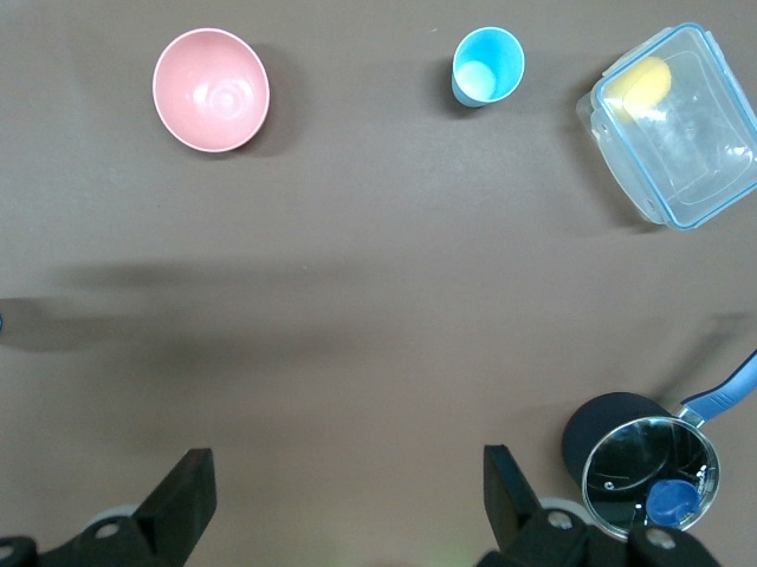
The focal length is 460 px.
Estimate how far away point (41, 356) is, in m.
0.637
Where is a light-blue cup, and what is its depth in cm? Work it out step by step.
Pixel: (490, 58)
Opposite edges: (488, 27), (488, 103)
Span in the image = 103 − 27 = 76 px
Actual span ≈ 9.0 cm
Distance from the camera = focal length × actual span / span in the image = 460 × 9.0 / 76 = 54.5 cm
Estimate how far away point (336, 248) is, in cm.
60.4
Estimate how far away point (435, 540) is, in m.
0.682
